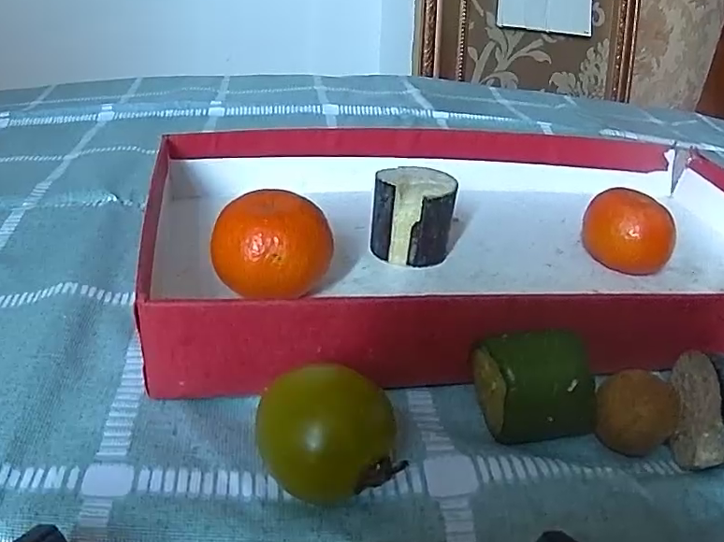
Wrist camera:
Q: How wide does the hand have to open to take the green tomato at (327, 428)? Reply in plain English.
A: In reality, the green tomato at (327, 428) is 33mm wide.
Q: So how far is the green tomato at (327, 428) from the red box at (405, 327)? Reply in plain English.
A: Straight-line distance, the green tomato at (327, 428) to the red box at (405, 327): 53mm.
